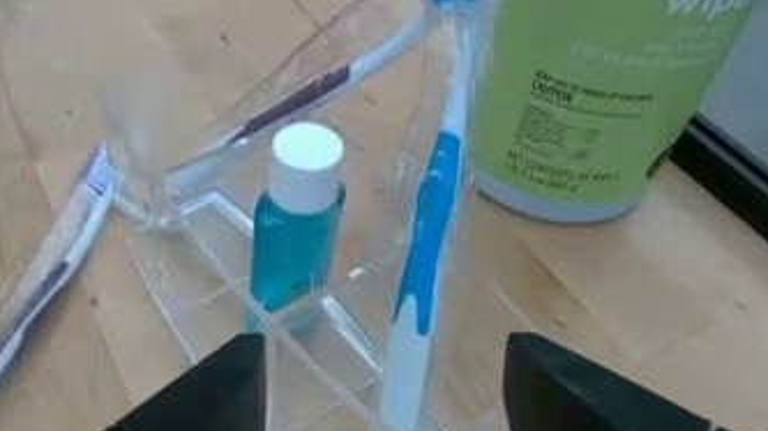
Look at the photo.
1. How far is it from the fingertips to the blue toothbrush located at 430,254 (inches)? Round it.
Roughly 4 inches.
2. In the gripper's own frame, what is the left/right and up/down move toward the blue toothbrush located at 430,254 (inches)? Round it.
Move 1 inch right and 1 inch down.
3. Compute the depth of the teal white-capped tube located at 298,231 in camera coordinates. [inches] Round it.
Its depth is about 10 inches.
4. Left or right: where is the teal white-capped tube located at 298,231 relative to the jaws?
Going by the photo, left.
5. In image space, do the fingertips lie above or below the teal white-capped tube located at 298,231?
In the image, the fingertips are below the teal white-capped tube located at 298,231.
